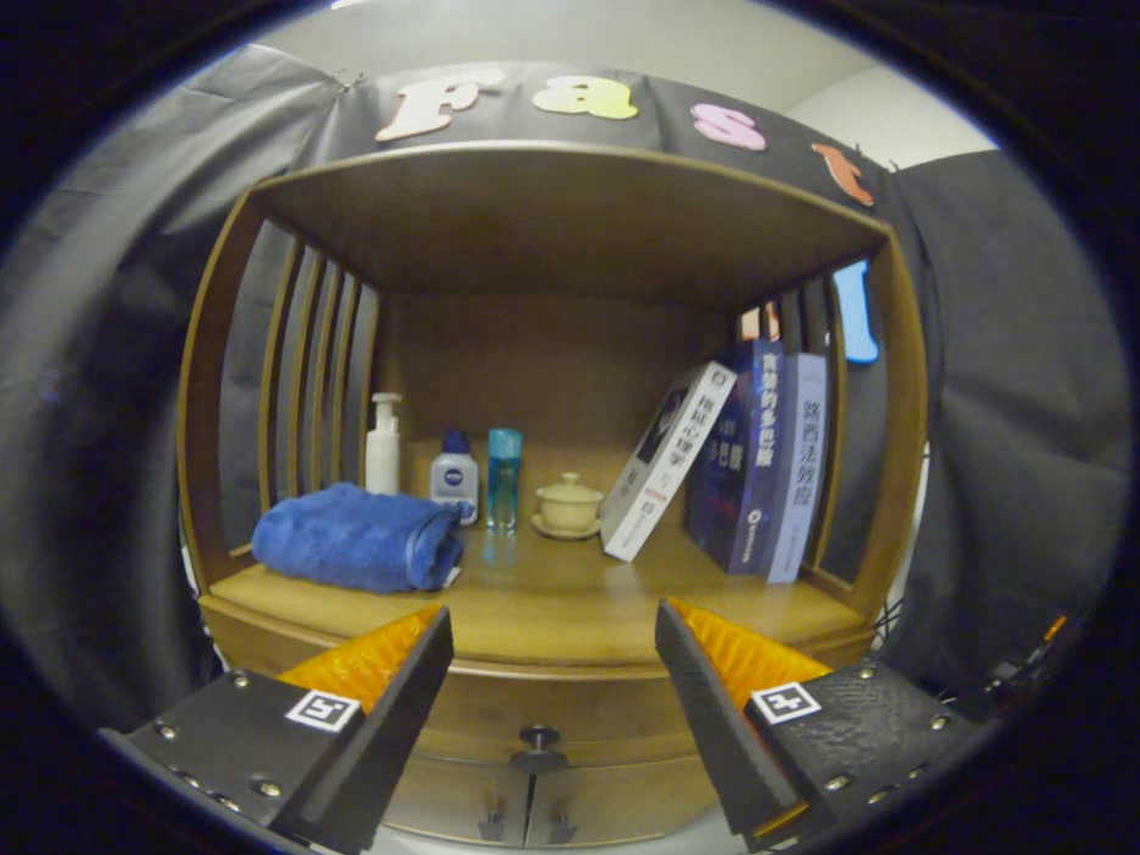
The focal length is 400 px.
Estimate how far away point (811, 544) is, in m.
0.334
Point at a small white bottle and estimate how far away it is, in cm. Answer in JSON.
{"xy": [454, 478], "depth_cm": 48.9}
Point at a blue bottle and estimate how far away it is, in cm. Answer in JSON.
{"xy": [503, 475], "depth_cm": 48.0}
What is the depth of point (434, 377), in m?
0.549
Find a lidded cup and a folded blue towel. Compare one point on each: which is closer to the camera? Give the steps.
Lidded cup: at (570, 505), depth ≈ 45.8 cm
Folded blue towel: at (358, 537), depth ≈ 27.7 cm
Compare the depths: 27.7 < 45.8
Closer: folded blue towel
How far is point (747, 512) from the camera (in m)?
0.360
